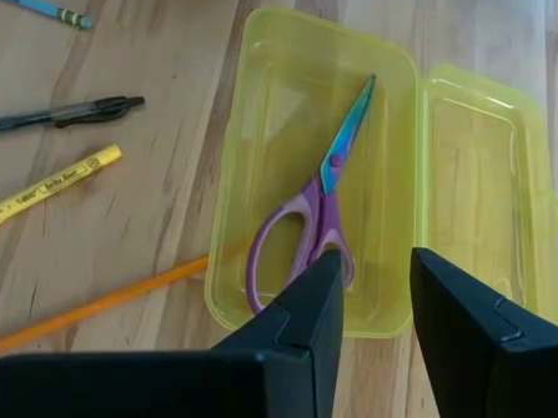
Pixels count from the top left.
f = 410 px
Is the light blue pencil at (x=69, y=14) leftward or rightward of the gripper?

Left.

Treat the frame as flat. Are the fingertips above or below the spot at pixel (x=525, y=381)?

Above.

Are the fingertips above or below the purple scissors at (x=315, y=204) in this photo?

Below.

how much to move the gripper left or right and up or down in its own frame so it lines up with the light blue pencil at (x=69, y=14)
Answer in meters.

Left 0.195 m and up 0.074 m.

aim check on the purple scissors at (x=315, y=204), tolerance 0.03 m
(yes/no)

No.

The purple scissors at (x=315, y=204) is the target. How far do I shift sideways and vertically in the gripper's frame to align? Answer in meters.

Left 0.027 m and down 0.052 m.

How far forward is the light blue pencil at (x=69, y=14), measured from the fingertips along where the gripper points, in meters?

0.203 m.

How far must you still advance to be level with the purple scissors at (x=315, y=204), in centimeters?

17.1 cm.

